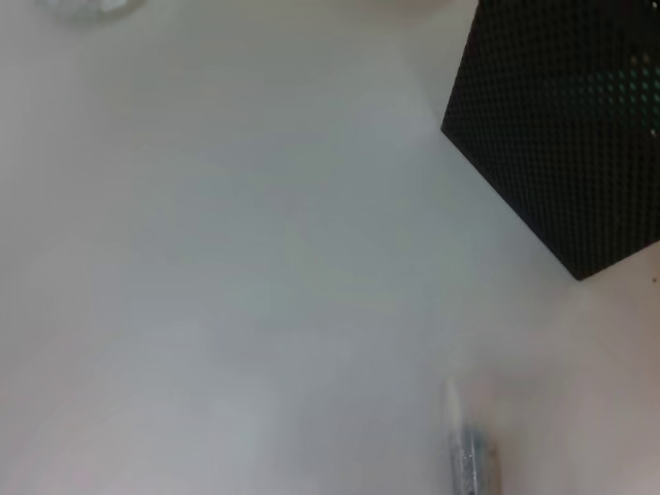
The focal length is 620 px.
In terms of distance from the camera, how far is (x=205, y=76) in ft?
0.741

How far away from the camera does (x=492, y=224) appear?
0.693ft

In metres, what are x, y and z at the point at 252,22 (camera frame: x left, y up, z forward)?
(0.031, 0.083, 0.230)

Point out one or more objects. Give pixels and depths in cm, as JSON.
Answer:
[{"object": "art knife", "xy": [469, 454], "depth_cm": 19.6}, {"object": "pen holder", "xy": [567, 124], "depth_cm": 15.1}]

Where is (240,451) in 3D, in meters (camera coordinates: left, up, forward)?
(0.030, -0.064, 0.197)

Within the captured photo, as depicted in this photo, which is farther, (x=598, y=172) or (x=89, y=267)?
(x=89, y=267)

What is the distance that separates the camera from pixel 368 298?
0.207 metres

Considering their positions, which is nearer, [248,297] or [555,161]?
[555,161]

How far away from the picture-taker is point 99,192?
0.712 ft

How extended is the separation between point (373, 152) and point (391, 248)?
0.114ft

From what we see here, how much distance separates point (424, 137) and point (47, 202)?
13.2 cm

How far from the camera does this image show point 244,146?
0.720 ft

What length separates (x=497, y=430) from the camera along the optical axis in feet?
0.646

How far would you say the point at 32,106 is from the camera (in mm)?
225

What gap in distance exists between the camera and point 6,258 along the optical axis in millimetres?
213

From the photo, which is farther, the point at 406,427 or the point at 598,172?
the point at 406,427

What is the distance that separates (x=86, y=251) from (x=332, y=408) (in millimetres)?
98

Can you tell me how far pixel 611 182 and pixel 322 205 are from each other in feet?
0.307
